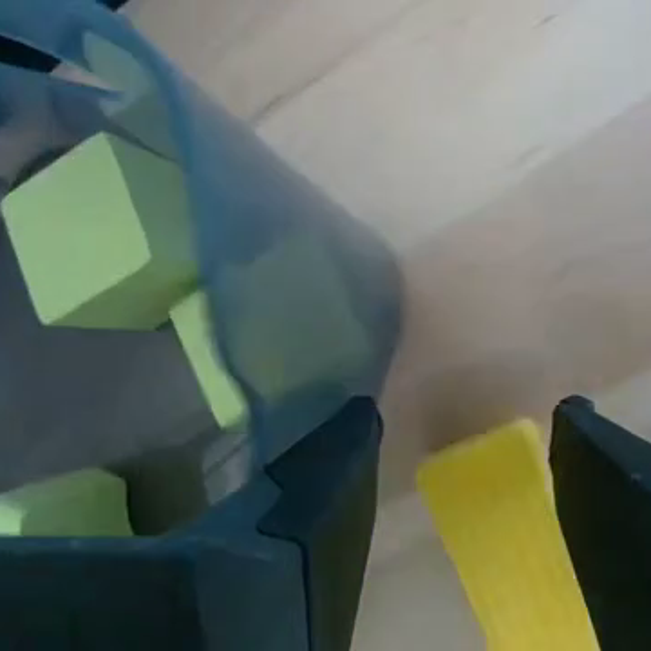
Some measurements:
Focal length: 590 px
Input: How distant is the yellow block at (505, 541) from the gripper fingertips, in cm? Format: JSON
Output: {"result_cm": 2.1}
